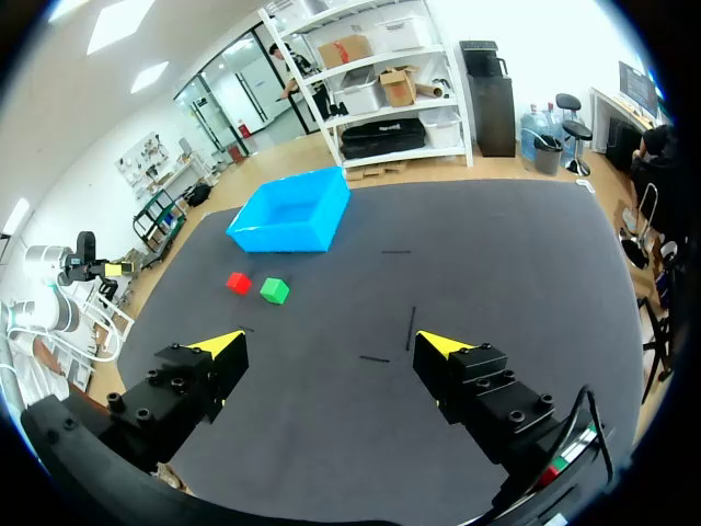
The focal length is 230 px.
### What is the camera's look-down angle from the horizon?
47 deg

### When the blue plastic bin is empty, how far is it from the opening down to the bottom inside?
7.1 centimetres

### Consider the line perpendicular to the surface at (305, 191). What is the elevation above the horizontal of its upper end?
4 deg

